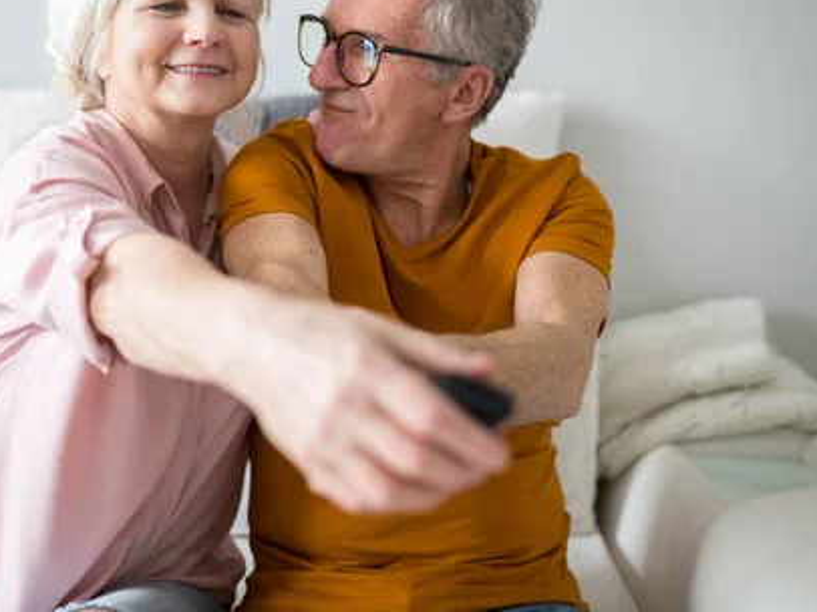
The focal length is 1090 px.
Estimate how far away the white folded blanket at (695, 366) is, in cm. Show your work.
Opposite edges: (599, 386), (766, 324)
True size ≈ 36.4 cm
Size in pixels = √((766 - 599)² + (386 - 324)²) = 178 px
Depth = focal length · true size / size in pixels = 1090 · 36.4 / 178 = 222.9 cm
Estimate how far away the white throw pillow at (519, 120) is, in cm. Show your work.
Opposite edges: (474, 131), (562, 131)
True size ≈ 18.4 cm
Size in pixels = 562 - 474 = 88 px
Depth = focal length · true size / size in pixels = 1090 · 18.4 / 88 = 227.9 cm
